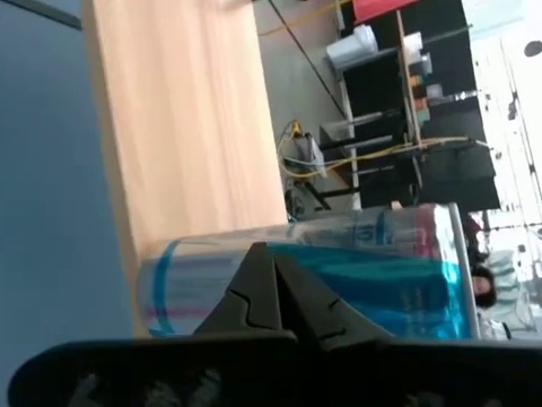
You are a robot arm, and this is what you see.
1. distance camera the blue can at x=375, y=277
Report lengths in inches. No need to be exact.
5 in
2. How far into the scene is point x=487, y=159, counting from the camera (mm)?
2755 mm
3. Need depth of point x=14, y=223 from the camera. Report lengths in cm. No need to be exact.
24 cm
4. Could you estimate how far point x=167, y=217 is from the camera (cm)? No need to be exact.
20 cm
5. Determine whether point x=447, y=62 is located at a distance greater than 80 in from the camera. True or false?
True
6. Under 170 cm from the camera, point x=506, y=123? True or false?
False
